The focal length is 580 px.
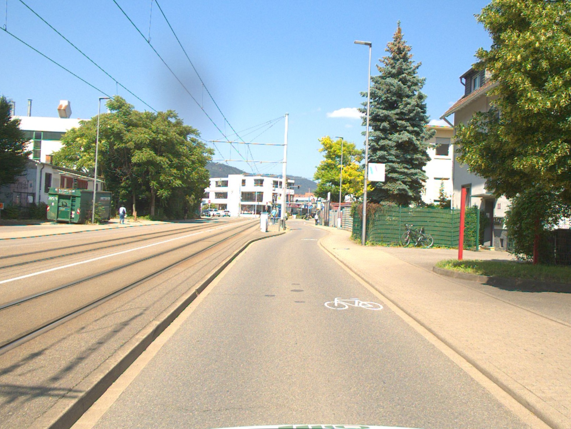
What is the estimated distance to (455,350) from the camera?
6.64 metres

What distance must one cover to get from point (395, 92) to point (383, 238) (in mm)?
11053

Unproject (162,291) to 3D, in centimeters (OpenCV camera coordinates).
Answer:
(-217, 129, 1021)

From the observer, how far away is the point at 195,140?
66.1 metres

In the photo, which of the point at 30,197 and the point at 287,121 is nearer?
the point at 30,197

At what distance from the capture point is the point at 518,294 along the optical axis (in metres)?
11.2

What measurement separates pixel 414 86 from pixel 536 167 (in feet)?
85.7

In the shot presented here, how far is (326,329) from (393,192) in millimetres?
28330

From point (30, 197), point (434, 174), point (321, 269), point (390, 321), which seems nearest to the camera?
point (390, 321)

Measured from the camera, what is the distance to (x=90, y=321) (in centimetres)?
716

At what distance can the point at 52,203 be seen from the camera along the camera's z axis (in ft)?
140

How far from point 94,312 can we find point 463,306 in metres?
5.72

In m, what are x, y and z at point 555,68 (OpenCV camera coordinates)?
(4.74, -2.44, 10.05)

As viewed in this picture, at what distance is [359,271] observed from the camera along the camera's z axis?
15038mm

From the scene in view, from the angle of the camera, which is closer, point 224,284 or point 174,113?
point 224,284

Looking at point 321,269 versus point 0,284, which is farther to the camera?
point 321,269

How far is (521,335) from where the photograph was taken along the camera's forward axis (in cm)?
717

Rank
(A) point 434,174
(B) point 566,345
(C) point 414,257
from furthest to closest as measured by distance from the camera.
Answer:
(A) point 434,174
(C) point 414,257
(B) point 566,345

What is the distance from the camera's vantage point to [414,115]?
3459 centimetres

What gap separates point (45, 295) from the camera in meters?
9.13

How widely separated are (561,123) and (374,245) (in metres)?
17.2

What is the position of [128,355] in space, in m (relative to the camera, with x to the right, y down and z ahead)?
(-1.55, 1.32, 5.69)

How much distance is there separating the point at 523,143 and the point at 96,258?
35.7 feet
